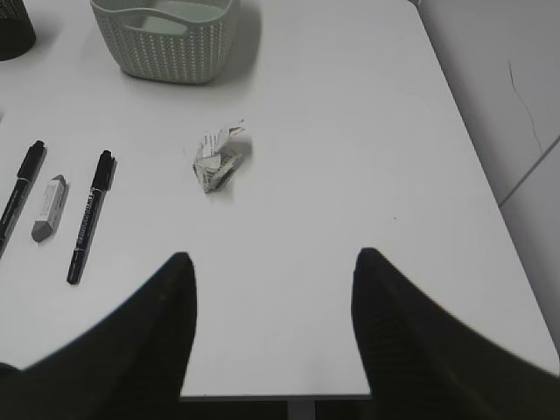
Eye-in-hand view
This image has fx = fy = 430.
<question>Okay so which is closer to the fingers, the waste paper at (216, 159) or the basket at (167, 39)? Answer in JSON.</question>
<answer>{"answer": "waste paper"}</answer>
